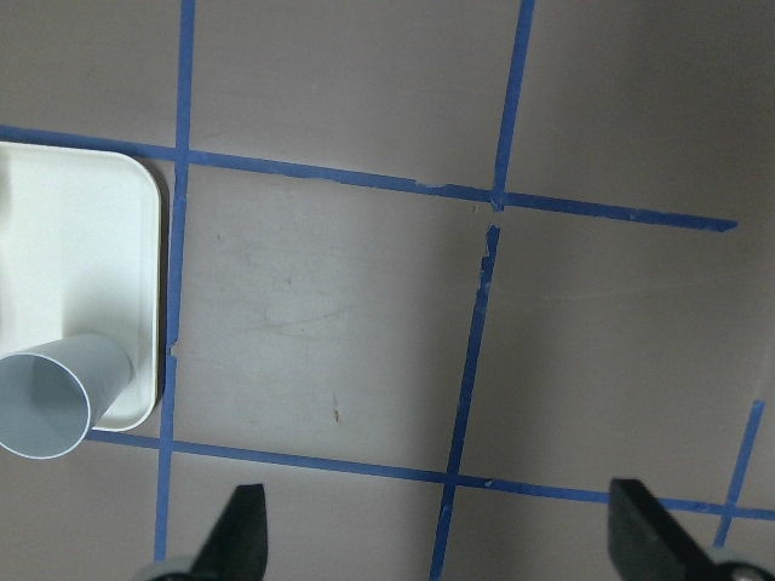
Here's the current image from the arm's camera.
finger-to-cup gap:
38 centimetres.
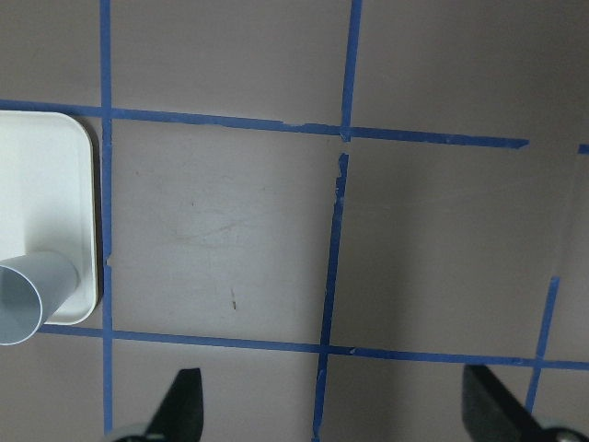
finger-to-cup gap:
33 centimetres.
